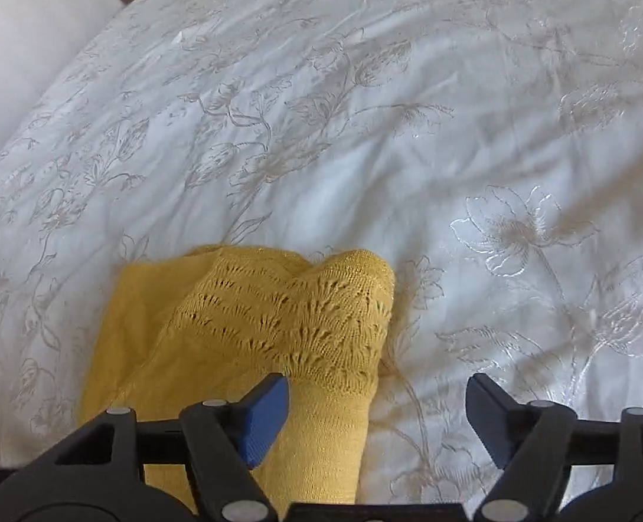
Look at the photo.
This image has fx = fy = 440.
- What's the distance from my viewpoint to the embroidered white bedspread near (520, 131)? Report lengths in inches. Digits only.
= 9.9
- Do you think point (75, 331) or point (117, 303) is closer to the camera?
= point (117, 303)
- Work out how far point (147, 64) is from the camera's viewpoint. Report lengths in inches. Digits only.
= 25.3
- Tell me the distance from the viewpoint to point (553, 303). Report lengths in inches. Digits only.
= 7.3
